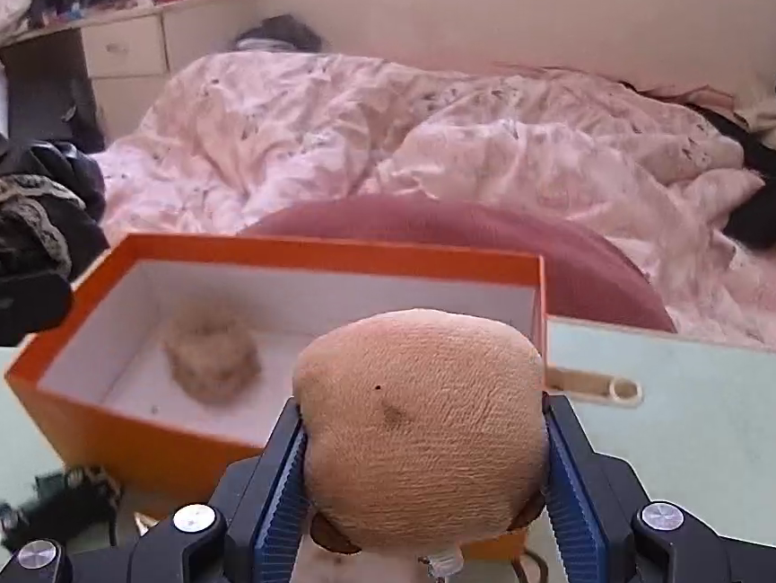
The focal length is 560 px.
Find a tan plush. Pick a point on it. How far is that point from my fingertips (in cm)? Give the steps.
Where the fingertips would meet: at (442, 409), depth: about 12.9 cm
Tan plush: at (419, 405), depth: about 9.7 cm
Ahead = object depth - fingertip depth = 9.7 - 12.9 = -3.2 cm
Right of the fingertips: about -0.4 cm
Down from the fingertips: about -1.0 cm
Distance = sqrt(ahead^2 + right^2 + down^2) = sqrt((-3.2)^2 + (-0.4)^2 + (-1.0)^2) = 3.4 cm
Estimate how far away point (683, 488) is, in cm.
22.4
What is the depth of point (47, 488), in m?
0.185
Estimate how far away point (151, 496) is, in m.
0.210
